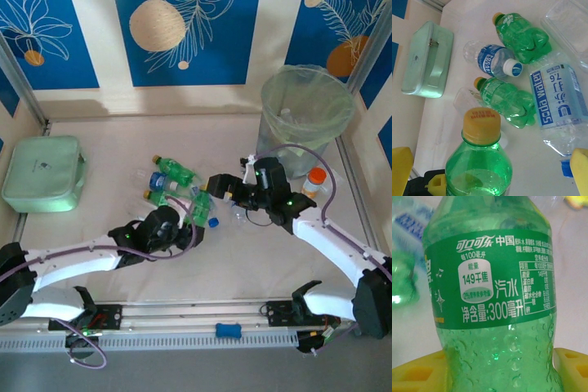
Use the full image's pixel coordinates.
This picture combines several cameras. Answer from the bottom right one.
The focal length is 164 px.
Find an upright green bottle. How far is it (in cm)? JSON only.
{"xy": [494, 300], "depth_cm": 5.6}
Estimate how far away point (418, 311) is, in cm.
19.7
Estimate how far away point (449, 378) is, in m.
0.068
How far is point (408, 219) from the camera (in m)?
0.176
